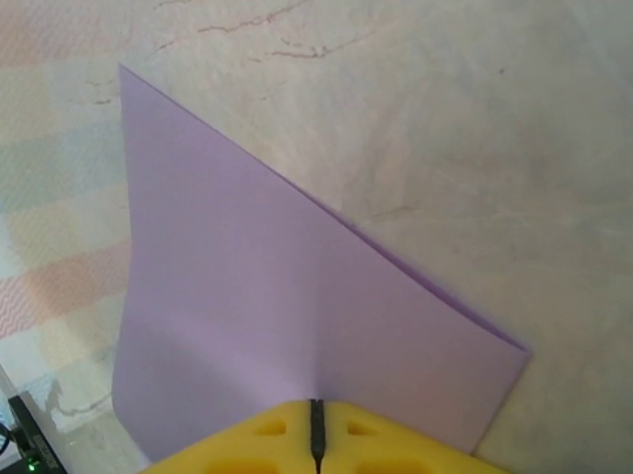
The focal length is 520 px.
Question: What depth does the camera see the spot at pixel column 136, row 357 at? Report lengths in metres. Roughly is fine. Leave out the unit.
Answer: 0.16

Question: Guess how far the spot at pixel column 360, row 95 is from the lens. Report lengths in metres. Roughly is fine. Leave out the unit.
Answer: 0.06

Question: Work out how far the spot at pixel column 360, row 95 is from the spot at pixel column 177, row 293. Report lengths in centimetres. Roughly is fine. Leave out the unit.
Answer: 8

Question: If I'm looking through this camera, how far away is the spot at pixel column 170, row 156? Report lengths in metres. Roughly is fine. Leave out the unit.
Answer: 0.10

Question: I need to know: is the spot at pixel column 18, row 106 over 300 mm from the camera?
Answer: no

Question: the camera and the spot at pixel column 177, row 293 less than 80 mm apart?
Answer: no

